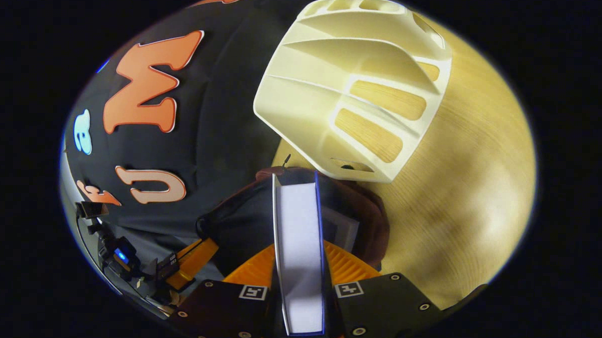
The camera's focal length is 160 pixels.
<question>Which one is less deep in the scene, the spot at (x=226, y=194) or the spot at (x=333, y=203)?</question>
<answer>The spot at (x=333, y=203).</answer>
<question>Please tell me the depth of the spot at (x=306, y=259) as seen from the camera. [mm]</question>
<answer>103 millimeters.</answer>
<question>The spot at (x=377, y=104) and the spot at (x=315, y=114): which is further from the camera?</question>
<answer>The spot at (x=315, y=114).</answer>
